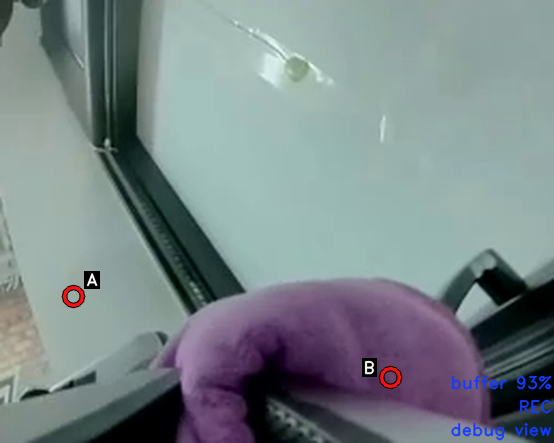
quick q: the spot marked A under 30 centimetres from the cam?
No
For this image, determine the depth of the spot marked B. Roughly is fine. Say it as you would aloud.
Ten centimetres
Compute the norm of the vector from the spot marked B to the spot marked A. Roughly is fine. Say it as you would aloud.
Sixty-four centimetres
